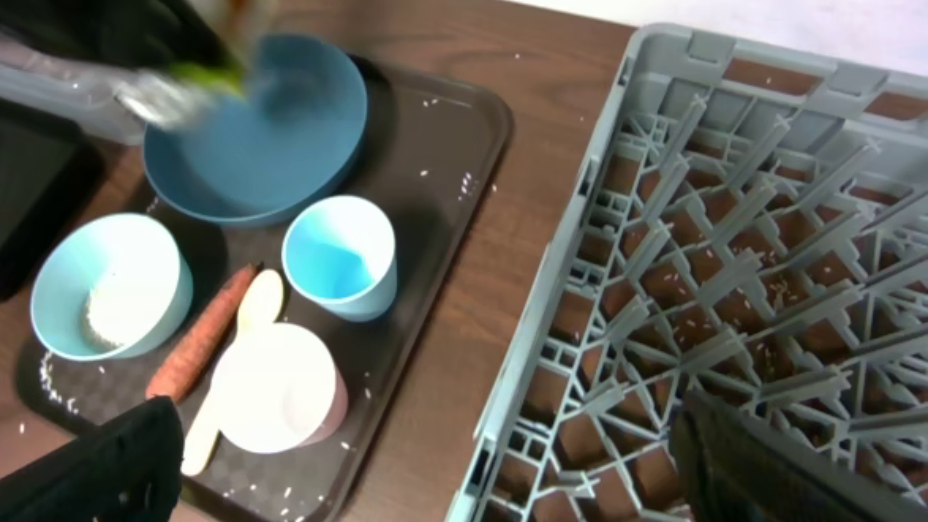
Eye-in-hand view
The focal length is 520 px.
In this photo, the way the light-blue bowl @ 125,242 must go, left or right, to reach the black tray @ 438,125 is right.
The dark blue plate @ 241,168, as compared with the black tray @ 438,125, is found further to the left in the image.
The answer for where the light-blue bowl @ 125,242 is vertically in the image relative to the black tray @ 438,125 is down.
